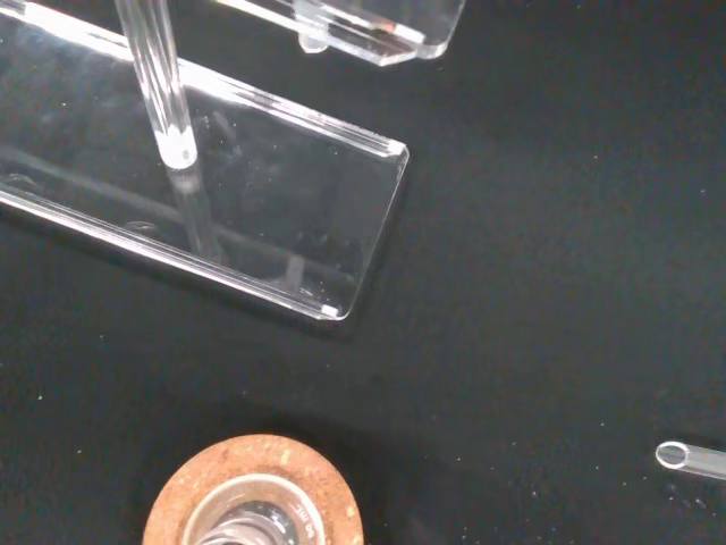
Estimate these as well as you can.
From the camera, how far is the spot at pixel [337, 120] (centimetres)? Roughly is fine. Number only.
34
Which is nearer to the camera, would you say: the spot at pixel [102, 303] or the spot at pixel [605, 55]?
spot at pixel [102, 303]
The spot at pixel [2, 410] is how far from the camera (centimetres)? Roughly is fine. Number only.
28
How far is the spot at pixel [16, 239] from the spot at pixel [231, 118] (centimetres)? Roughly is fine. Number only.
11
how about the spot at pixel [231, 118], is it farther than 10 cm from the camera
yes
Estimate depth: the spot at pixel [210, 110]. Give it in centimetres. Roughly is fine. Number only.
34
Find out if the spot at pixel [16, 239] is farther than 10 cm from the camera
yes
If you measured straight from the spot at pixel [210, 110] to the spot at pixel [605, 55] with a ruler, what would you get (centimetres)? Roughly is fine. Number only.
21
